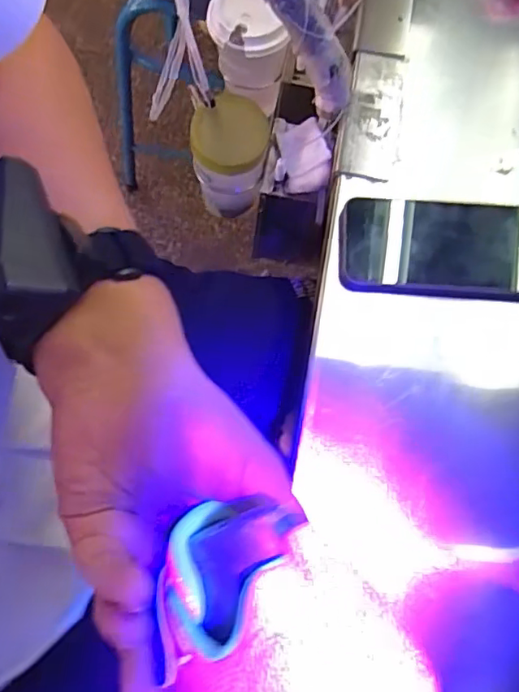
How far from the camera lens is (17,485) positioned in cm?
35.6

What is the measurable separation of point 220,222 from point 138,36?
0.605m

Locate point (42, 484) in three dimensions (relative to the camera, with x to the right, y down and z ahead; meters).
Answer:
(-0.140, 0.088, 0.364)

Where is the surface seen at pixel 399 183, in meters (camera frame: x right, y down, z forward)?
(0.122, -0.144, 0.485)

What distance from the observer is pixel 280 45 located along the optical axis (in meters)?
0.532

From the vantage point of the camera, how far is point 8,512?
0.349 metres

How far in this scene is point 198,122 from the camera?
51.7 cm

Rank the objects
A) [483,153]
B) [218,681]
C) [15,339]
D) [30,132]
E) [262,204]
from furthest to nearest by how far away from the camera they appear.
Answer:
[262,204] > [483,153] > [30,132] > [15,339] > [218,681]

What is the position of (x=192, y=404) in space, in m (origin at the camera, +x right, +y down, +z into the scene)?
(-0.028, 0.023, 0.232)

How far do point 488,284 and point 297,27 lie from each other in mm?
249

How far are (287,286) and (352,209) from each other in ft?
0.578

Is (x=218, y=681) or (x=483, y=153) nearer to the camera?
(x=218, y=681)

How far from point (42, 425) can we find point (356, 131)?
0.356 metres

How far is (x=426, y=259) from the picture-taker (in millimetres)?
451

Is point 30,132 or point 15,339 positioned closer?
point 15,339

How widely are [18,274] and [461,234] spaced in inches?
14.81

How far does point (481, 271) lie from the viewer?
0.453 metres

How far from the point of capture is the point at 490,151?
49.7 centimetres

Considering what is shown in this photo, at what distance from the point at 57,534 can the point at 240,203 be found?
37.5cm

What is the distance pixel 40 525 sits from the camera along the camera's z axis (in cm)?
35.7

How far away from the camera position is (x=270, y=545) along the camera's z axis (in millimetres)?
183

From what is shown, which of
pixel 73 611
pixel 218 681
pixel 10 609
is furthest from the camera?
pixel 73 611

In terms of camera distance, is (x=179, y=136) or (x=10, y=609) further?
(x=179, y=136)
